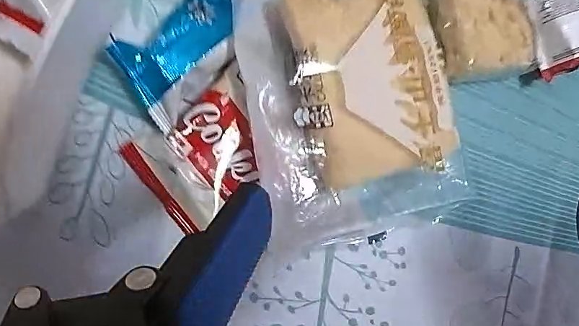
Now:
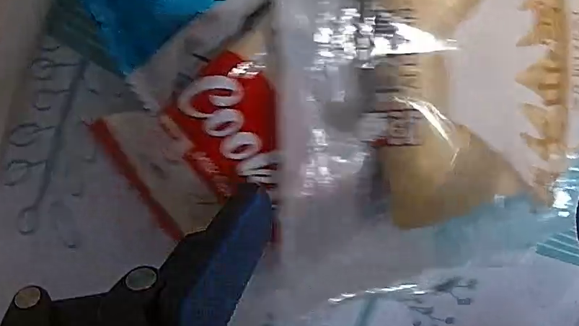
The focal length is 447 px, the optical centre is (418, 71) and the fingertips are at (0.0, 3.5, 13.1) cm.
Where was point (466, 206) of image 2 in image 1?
[377, 174]
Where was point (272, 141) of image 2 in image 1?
[243, 142]
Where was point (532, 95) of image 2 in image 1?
[403, 95]
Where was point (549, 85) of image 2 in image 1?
[415, 88]
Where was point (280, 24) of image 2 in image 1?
[239, 70]
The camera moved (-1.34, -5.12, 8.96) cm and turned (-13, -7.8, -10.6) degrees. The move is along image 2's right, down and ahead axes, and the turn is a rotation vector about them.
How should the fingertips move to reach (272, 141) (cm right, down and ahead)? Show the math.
Same point in image 1: (243, 142)
Lens distortion: noticeable, but triangulation still works here
Corrected for the turn = (243, 142) rotated by (13, 7.8, 10.6) degrees = (310, 13)
Shift in y = 13 - 141 = -128 px
Pixels from centre = 13 - 71 = -58 px
Depth = (focal length · move down - pixels from centre · move ahead) / shift = (447 · (-5.12) - (-58) · 8.96) / (-128) = (-2288.64 - (-519.68)) / (-128) = -1768.96 / (-128) = 13.8 cm
Right of the camera ≈ -4.8 cm
Down from the camera ≈ 2.2 cm
From the fingertips = (right, down, depth) - fingertips = (-4.8, 2.2, 13.8) - (0.0, 3.5, 13.1) = (-4.8, -1.3, 0.7) cm
Would closing now pinch that exact spot? maybe
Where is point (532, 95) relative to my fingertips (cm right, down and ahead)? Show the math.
Same point in image 1: (403, 95)
Lens distortion: small
Corrected for the turn = (403, 95) rotated by (13, 7.8, 10.6) degrees = (469, -4)
Shift in y = -4 - 95 = -99 px
Pixels from centre = -4 - 71 = -75 px
Depth = (focal length · move down - pixels from centre · move ahead) / shift = (447 · (-5.12) - (-75) · 8.96) / (-99) = (-2288.64 - (-672)) / (-99) = -1616.64 / (-99) = 16.3 cm
Right of the camera = (x - centre x) · depth / focal length = (532 - 418) · 16.3 / 447 = 4.2 cm
Down from the camera = (y - centre y) · depth / focal length = (95 - 71) · 16.3 / 447 = 0.9 cm
From the fingertips = (right, down, depth) - fingertips = (4.2, 0.9, 16.3) - (0.0, 3.5, 13.1) = (4.2, -2.6, 3.2) cm
Would closing now pinch that exact spot? no
